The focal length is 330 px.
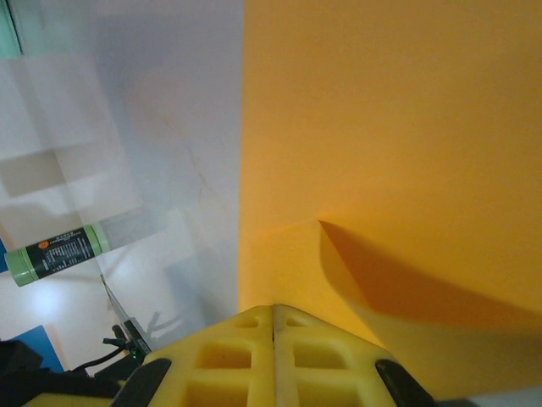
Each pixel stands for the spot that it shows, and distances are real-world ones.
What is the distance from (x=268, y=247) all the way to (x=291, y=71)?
46 mm

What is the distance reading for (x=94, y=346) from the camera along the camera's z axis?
2.261 ft

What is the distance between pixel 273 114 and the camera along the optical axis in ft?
0.229

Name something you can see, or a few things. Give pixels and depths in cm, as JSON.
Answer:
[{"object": "green tube", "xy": [55, 251], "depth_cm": 44.9}]

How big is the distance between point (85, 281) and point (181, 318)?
0.556m

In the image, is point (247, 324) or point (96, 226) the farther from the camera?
point (96, 226)

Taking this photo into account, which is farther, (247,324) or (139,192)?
(139,192)

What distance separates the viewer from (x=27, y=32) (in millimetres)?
338

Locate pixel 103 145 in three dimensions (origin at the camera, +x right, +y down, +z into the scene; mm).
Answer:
(-111, -39, 222)

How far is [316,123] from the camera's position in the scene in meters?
0.061

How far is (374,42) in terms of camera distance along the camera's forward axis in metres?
0.046

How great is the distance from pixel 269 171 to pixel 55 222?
0.678 metres

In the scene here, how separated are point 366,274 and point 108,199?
0.274 metres

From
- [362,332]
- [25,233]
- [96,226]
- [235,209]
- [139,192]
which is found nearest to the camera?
[362,332]

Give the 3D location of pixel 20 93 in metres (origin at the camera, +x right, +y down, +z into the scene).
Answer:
(-0.432, -0.191, 0.572)

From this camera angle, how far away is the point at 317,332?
0.243ft

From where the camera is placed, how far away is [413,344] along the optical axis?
0.060 metres

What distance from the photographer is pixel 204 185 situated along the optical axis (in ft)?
0.362
